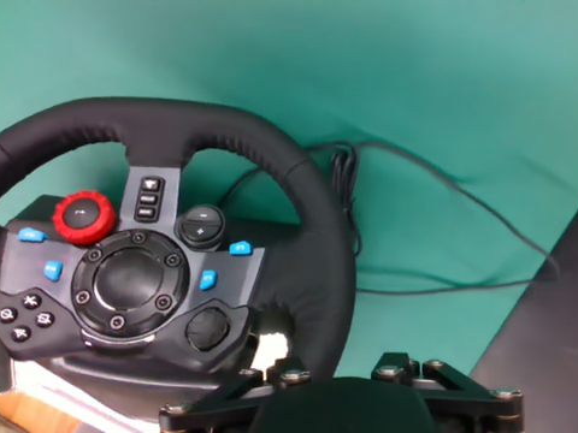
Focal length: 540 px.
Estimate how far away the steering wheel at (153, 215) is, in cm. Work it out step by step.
Actual span ≈ 18.9 cm
Endpoints: (150, 99), (159, 386)
Span in pixels = √((159 − 150)² + (386 − 99)²) = 287 px
Distance = focal length × actual span / span in pixels = 540 × 18.9 / 287 = 35.6 cm
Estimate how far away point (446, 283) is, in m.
0.501
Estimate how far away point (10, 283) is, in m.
0.329
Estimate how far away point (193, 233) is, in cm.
34.8
